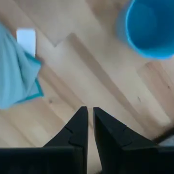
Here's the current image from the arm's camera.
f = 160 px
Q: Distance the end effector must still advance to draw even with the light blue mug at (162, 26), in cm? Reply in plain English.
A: The forward distance from the fingertips along the gripper's pointing direction to the light blue mug at (162, 26) is 17 cm.
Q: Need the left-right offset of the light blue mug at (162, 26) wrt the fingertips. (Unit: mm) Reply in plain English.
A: The left/right gap between the gripper fingers and the light blue mug at (162, 26) measures 123 mm right.
